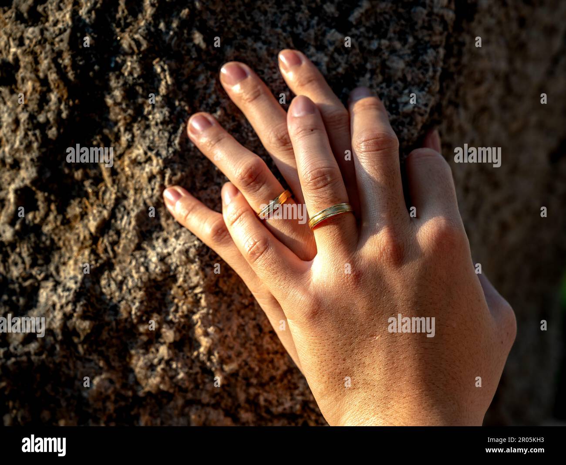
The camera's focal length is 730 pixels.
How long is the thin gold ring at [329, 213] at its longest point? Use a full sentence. At full length, the thin gold ring at [329, 213] measures close to 2.0 centimeters.
